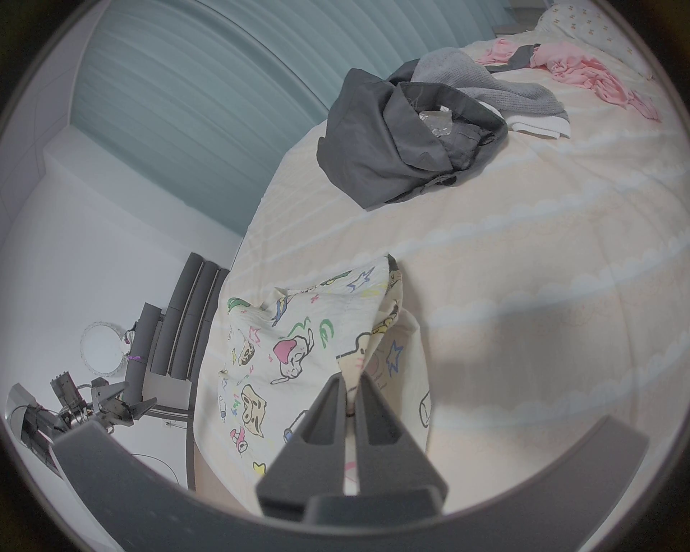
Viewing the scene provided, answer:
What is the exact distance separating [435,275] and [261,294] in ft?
1.028

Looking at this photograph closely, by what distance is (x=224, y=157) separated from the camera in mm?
1234

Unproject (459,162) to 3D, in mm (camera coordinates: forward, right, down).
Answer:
(160, 123, -122)

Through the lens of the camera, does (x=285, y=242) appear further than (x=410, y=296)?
Yes

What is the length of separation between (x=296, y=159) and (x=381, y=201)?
68.8 centimetres

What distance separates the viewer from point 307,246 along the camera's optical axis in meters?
0.312

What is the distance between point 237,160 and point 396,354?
1.827m

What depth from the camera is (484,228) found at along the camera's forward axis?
0.141 m

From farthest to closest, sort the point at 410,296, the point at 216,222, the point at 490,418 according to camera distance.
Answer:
1. the point at 216,222
2. the point at 410,296
3. the point at 490,418

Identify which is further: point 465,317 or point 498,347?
point 465,317

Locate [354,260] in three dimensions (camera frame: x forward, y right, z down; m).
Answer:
(0.227, 0.013, -0.020)

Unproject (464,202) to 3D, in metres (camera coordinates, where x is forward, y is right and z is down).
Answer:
(0.163, 0.123, -0.076)

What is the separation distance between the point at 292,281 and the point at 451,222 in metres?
0.239

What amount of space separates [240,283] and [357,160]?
0.426 metres

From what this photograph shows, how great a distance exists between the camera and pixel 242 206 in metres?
1.709

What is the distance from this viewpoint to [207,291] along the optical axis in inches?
63.07

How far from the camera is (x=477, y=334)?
116mm

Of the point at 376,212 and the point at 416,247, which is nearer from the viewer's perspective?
the point at 416,247

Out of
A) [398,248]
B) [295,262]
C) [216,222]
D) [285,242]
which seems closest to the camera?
[398,248]

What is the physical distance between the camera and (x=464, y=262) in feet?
0.468

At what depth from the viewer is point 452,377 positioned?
0.114 m

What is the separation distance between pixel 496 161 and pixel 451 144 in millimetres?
60

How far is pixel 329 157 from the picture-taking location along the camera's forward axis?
28.7 centimetres
